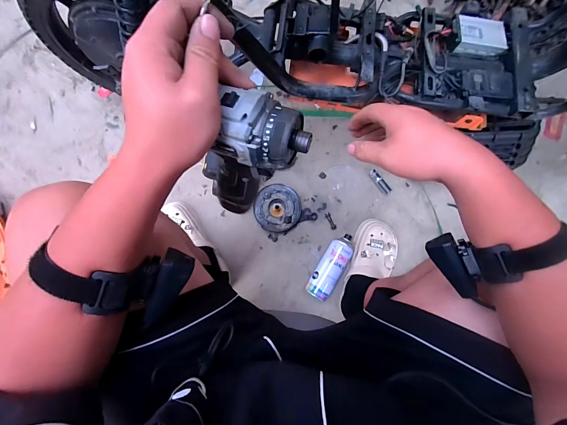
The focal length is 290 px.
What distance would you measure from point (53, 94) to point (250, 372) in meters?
1.031

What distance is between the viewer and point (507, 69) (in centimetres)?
57.8

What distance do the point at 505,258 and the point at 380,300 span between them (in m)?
0.227

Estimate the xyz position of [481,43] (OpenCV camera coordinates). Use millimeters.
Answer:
(390, -332, 573)

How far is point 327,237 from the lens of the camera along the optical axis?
0.829 m

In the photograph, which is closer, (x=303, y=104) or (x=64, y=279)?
(x=64, y=279)

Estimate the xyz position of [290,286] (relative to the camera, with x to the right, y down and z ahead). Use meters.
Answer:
(0.019, 0.208, 0.817)

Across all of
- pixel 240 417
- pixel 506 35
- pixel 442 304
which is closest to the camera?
pixel 240 417

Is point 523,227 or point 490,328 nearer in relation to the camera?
point 523,227

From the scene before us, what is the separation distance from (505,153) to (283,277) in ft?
2.035

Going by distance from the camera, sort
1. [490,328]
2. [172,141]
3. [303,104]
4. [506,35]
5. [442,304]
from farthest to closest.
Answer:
1. [303,104]
2. [506,35]
3. [442,304]
4. [490,328]
5. [172,141]

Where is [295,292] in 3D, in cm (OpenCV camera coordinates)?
(3.4, 22.3, 81.4)

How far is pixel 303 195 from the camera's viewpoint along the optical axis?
2.762ft

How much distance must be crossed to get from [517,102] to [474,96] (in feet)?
0.283

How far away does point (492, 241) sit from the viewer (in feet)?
0.893

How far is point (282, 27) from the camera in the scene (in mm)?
559

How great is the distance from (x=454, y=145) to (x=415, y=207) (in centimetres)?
60.4

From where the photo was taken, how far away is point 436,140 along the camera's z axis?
0.911ft

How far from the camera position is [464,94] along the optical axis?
560 millimetres

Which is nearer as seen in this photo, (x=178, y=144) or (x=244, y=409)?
(x=178, y=144)

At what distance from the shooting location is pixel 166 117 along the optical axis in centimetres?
19.9

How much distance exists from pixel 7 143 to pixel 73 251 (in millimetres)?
951

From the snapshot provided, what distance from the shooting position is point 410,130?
29.2cm
